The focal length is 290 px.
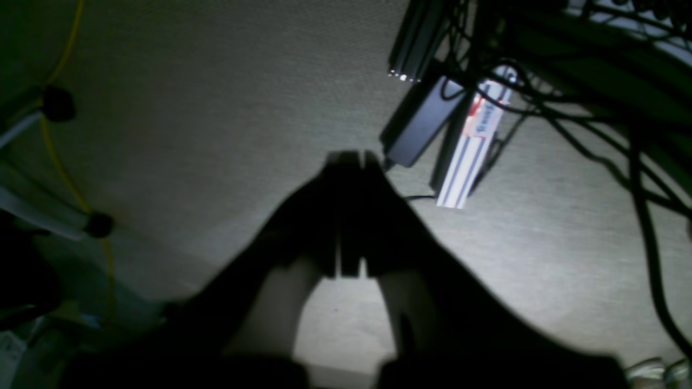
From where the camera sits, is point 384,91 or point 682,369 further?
point 682,369

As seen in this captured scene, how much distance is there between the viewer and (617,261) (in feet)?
2.47

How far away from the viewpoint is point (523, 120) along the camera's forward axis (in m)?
0.60

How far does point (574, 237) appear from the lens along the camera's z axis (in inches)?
29.05

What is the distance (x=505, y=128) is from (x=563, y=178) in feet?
0.62

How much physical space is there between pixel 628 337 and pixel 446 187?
0.83 m

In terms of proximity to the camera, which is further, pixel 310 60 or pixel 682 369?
pixel 682 369

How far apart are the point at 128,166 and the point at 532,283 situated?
123.2 cm

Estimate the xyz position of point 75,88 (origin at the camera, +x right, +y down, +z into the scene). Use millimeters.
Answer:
(-703, -277, 736)

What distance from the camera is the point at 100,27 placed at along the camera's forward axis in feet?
2.09

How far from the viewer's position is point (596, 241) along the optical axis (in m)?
0.73

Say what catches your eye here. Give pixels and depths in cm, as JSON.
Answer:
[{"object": "black power brick", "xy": [419, 129], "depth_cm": 62.9}]

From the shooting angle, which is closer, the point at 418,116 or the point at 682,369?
the point at 418,116

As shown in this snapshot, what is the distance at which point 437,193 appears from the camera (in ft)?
2.40

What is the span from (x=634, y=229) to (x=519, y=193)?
29.1 centimetres

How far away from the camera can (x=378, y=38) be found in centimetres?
56.5

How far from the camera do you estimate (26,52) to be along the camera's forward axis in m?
0.65

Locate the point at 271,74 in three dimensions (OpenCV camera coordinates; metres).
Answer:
(-0.174, -0.267, 0.638)
